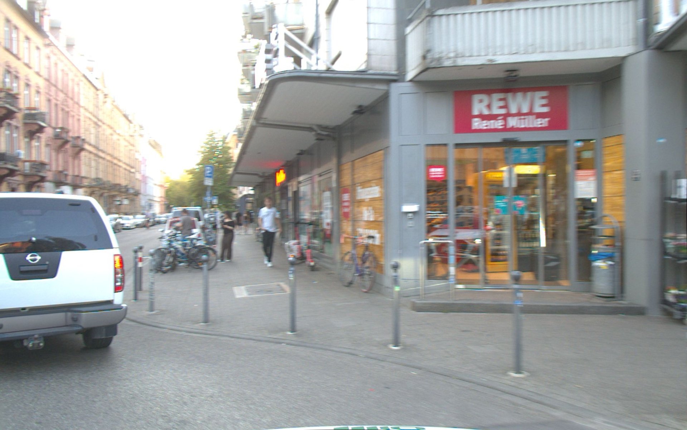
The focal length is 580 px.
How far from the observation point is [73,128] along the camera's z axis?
5660cm

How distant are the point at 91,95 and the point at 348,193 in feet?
200

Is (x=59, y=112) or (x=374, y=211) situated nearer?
(x=374, y=211)

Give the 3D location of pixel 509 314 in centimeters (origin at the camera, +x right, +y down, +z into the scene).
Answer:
(221, 135, 797)

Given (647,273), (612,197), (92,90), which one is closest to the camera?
(647,273)

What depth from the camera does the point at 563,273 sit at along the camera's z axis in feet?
34.4

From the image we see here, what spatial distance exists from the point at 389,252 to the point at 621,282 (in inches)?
143

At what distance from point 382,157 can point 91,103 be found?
207 feet

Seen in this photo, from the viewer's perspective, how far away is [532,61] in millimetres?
8663

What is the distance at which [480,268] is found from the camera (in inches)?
390

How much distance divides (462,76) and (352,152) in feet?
11.8

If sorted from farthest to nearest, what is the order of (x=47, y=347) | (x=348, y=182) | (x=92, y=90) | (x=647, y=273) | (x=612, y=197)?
(x=92, y=90), (x=348, y=182), (x=612, y=197), (x=647, y=273), (x=47, y=347)

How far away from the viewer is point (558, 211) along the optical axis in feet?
34.8

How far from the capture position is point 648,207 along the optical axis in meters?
7.94

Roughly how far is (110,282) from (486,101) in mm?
6344

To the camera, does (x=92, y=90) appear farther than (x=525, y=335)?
Yes

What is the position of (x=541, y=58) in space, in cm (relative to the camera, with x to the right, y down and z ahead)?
(284, -215, 854)

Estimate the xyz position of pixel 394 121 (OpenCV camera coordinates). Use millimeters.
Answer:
(755, -1442, 9686)

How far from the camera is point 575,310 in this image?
803cm

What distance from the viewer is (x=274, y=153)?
20964 mm

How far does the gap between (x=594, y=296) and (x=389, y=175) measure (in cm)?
373

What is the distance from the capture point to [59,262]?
561 centimetres

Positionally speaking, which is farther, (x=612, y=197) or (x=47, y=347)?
(x=612, y=197)
